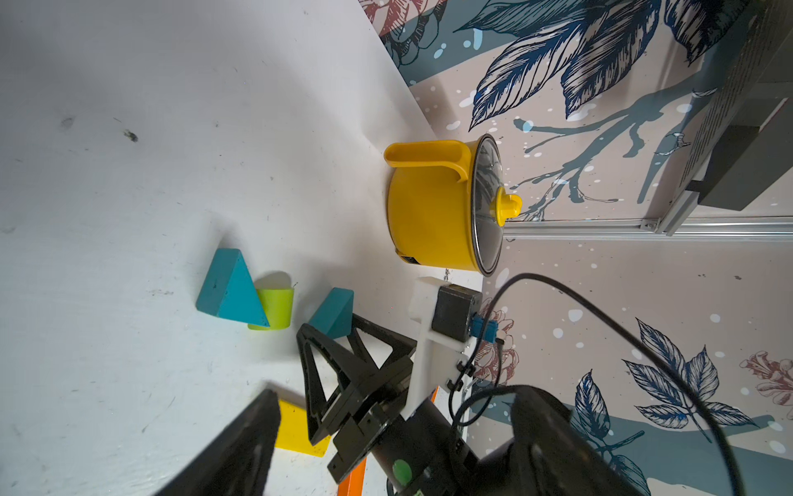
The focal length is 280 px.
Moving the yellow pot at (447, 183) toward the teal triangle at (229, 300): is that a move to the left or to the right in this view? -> left
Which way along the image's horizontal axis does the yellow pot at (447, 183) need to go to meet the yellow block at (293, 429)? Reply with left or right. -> left
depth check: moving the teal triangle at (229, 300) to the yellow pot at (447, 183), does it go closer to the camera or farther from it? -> farther
